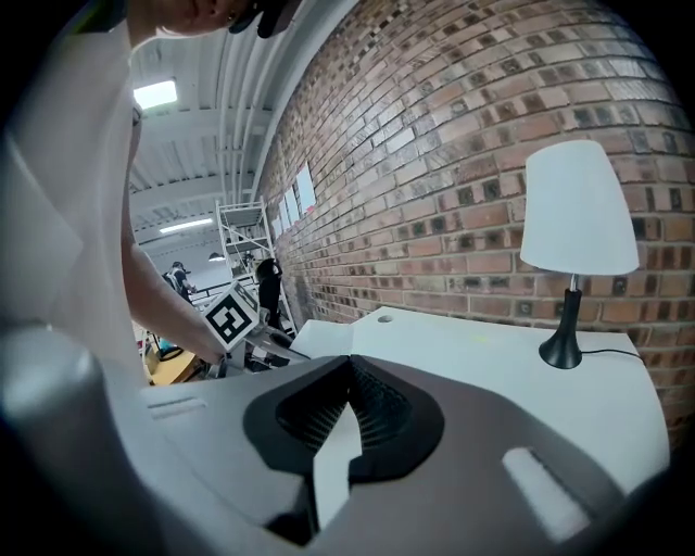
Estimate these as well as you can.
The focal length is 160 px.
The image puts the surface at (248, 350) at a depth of 20.1 cm.
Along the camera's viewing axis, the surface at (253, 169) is 236.7 cm out.
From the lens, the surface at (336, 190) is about 75.6 cm away.
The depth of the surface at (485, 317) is 37.3 cm.
